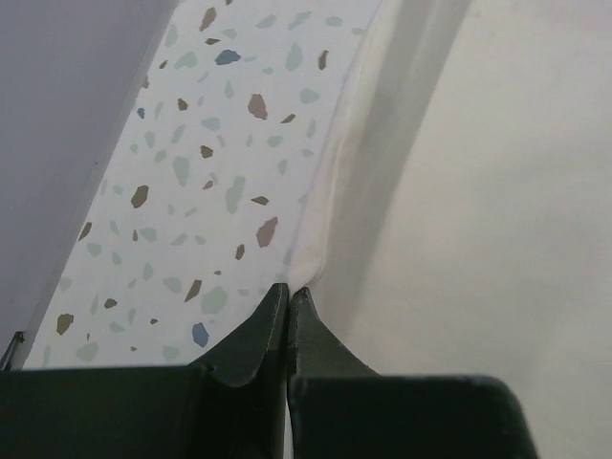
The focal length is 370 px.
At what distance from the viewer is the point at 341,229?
21.9cm

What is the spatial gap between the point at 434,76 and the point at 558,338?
15.4 cm

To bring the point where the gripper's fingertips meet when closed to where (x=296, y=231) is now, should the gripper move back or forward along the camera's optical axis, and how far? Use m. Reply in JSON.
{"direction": "forward", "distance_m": 0.083}

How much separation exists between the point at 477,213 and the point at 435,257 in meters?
0.032

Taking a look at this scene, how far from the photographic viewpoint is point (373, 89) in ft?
0.722

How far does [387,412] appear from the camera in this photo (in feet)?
0.104

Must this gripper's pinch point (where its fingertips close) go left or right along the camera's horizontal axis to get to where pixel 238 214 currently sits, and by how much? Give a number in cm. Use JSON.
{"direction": "left", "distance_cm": 4.1}

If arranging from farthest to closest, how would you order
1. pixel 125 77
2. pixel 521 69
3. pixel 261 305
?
1. pixel 125 77
2. pixel 521 69
3. pixel 261 305

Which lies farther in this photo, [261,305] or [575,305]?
[575,305]

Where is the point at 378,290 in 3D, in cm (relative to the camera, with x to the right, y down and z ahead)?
(3.7, 3.2, 20.7)

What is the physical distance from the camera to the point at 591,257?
17.5 cm

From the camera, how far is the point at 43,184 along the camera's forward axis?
28.4 centimetres

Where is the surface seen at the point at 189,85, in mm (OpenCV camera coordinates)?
(-94, -113, 285)

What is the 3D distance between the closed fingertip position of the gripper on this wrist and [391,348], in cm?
8.1

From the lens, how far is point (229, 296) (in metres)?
0.241

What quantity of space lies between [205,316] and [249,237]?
2.36 inches

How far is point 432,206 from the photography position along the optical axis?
20.5 centimetres

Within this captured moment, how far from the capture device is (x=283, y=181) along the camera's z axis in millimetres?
241

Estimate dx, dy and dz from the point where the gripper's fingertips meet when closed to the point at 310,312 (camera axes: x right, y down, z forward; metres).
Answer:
(0.008, 0.000, -0.036)

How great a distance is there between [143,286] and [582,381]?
0.266 meters

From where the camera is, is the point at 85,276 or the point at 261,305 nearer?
the point at 261,305

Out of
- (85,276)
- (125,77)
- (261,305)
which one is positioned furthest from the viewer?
(125,77)

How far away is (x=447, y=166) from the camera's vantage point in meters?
0.206

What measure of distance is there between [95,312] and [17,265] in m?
0.075

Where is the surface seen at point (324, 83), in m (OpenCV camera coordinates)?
(0.008, -0.097, 0.243)

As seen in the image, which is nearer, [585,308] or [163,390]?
[163,390]

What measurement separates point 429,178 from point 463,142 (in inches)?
1.06
